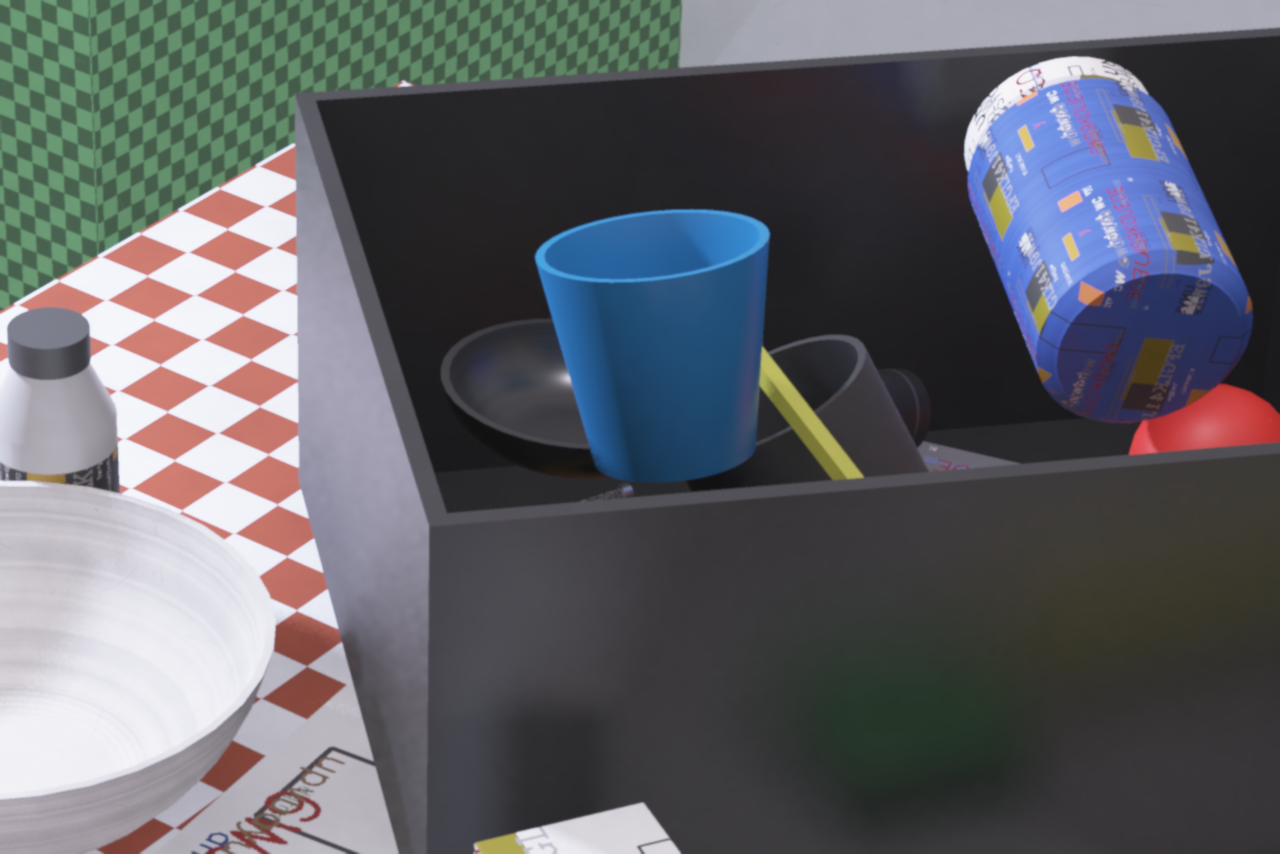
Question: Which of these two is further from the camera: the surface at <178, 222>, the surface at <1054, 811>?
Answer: the surface at <178, 222>

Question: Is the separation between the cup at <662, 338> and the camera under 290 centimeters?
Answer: yes

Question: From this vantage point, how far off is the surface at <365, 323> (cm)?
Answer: 149 centimeters

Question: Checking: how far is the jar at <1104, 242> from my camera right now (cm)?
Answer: 156 centimeters

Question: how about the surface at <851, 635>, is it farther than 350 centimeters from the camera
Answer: no

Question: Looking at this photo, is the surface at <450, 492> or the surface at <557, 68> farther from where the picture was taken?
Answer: the surface at <557, 68>

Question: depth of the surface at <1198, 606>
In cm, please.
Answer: 146 centimeters

